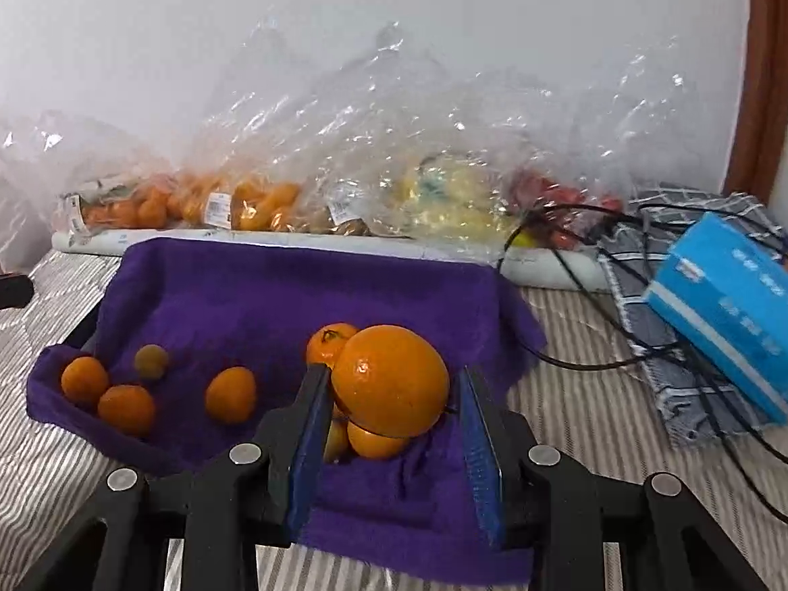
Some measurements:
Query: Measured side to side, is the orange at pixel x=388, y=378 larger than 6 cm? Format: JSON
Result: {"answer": false}
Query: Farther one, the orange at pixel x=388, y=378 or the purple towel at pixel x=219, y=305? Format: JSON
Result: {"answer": "purple towel"}
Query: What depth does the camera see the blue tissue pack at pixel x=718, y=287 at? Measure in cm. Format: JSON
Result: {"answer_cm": 20.7}
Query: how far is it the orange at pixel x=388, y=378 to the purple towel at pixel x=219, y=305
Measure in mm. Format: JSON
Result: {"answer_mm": 278}
